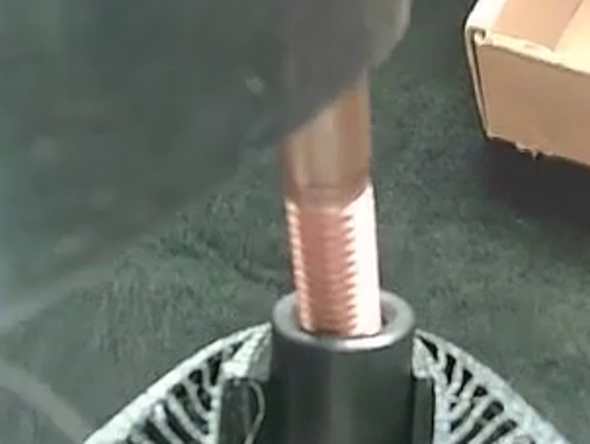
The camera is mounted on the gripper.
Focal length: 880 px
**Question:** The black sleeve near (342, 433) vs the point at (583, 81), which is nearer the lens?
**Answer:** the black sleeve near (342, 433)

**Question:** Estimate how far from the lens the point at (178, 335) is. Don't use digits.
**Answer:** twenty-five centimetres

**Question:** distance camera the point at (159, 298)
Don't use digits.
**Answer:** twenty-six centimetres

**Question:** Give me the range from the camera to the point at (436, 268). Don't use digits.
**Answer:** twenty-four centimetres

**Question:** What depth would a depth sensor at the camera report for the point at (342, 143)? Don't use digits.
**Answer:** ten centimetres

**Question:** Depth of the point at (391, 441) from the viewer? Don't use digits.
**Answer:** twelve centimetres

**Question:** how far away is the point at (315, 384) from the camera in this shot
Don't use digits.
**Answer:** twelve centimetres

